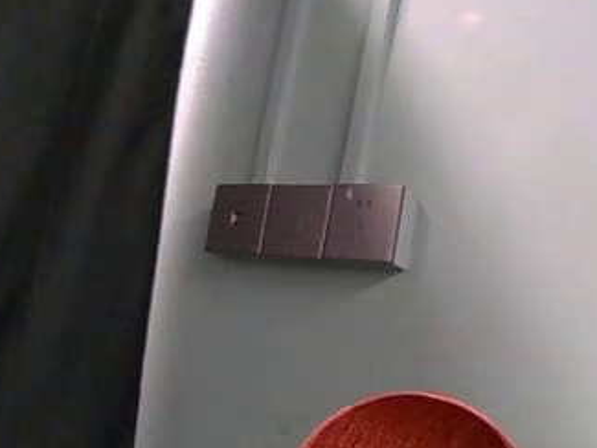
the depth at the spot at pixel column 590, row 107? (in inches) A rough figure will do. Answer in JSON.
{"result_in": 28}
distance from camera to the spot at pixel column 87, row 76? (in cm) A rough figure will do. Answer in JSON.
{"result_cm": 90}
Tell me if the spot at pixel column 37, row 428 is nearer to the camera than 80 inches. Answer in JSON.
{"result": true}
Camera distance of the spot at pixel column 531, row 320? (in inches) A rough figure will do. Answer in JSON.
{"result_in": 27}
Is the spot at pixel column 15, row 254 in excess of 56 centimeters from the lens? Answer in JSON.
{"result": true}
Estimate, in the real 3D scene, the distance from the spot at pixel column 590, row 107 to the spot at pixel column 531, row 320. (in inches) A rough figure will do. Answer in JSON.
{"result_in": 9}
